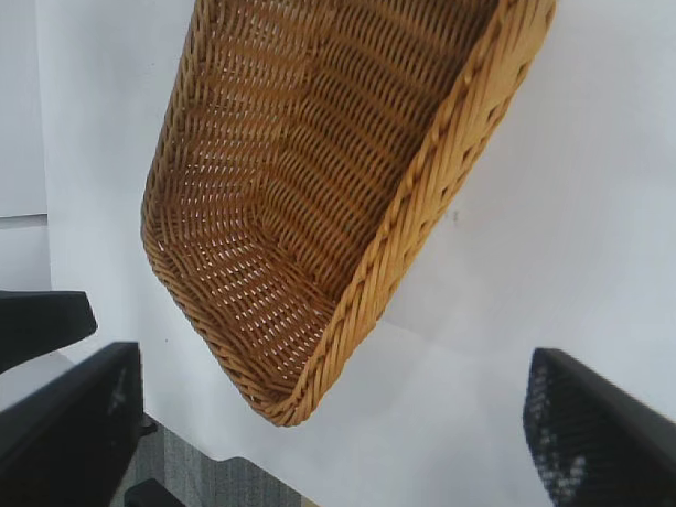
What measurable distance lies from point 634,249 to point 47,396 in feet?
0.782

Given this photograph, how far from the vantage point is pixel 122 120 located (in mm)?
520

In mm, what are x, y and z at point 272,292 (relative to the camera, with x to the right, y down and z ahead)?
(-42, 25, 368)

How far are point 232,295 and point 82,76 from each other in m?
0.347

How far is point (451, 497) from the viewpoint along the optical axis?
1.067ft

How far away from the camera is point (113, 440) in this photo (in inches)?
4.16

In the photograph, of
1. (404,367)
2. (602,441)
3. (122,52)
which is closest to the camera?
(602,441)

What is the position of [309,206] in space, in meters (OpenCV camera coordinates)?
(-0.019, -0.031, 0.369)

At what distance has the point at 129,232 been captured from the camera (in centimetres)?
53.5

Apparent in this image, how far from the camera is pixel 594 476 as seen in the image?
96 millimetres

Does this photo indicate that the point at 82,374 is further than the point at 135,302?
No

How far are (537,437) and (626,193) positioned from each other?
17.2 centimetres

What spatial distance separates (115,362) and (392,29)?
10.44 inches

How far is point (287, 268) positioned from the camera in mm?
381

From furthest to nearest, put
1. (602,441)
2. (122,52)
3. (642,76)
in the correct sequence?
(122,52) > (642,76) > (602,441)

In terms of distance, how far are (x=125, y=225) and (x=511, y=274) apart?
384 millimetres

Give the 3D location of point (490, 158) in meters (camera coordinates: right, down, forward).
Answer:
(0.078, -0.049, 0.290)

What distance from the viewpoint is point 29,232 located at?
67.4 centimetres

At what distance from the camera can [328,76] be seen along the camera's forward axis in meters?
0.348

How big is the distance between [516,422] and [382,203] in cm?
13.8

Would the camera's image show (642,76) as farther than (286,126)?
No

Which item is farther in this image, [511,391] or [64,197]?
[64,197]

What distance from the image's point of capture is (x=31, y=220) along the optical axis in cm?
68.0
